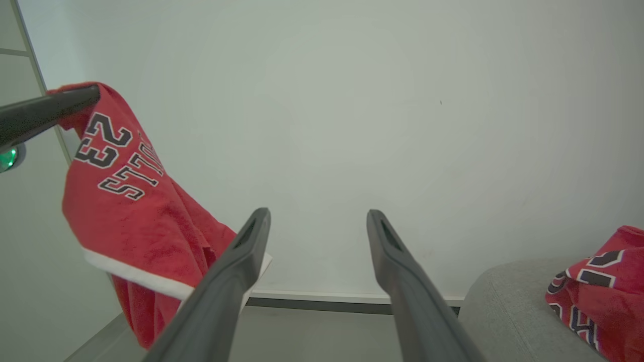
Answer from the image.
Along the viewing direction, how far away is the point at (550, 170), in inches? 20.5
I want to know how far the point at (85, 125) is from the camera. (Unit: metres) 0.173
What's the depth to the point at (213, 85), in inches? 25.4
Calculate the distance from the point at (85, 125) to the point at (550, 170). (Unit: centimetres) 76.0
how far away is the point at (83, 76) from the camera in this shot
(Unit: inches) 28.8
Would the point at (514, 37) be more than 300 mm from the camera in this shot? yes
